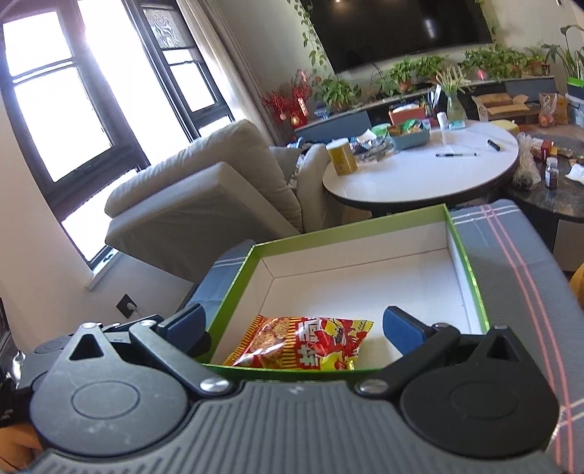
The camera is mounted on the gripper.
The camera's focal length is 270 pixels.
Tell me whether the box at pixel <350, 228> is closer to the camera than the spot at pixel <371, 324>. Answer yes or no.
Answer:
no
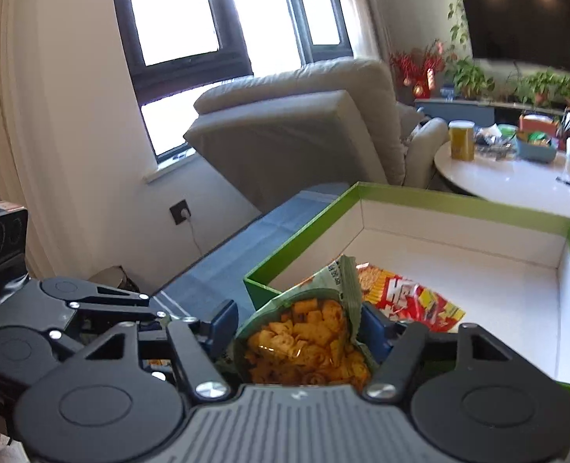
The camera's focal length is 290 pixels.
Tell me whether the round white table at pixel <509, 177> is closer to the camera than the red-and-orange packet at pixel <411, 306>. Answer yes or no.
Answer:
no
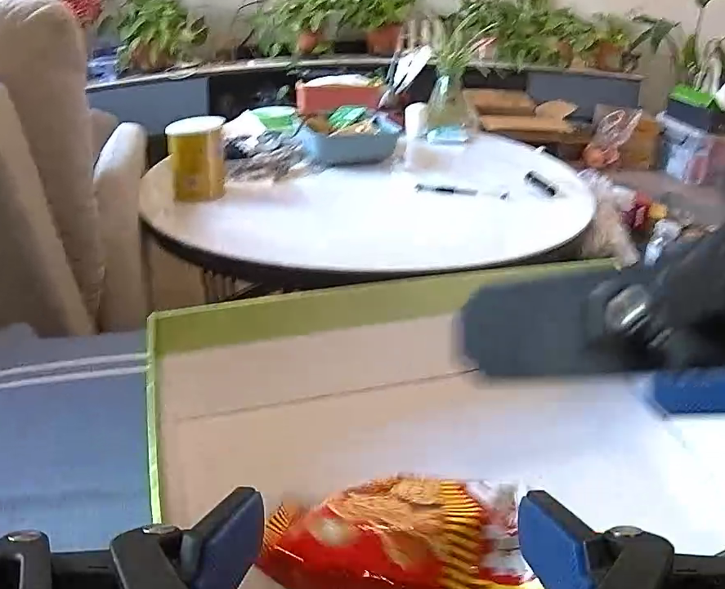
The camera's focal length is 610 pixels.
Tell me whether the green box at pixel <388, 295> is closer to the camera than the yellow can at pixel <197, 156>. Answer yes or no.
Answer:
yes
